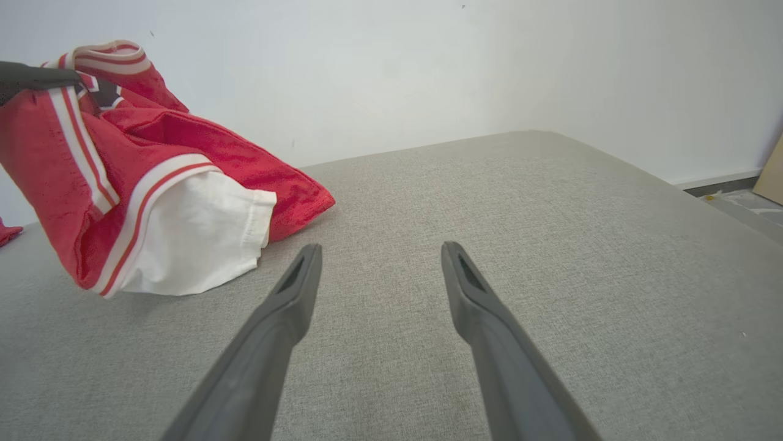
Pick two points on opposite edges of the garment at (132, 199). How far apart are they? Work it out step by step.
True size: about 15.1 cm
Edges: (73, 278), (196, 117)
Size in the image = sqrt((196 - 73)^2 + (278 - 117)^2) = 203 px
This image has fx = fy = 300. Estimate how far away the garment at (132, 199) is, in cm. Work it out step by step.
Depth = focal length * true size / size in the image = 300 * 15.1 / 203 = 22.3 cm
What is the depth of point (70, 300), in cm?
26.7
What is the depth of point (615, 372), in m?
0.171
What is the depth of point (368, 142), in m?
0.667
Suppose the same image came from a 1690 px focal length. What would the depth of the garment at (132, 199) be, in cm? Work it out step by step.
Depth = focal length * true size / size in the image = 1690 * 15.1 / 203 = 125.7 cm
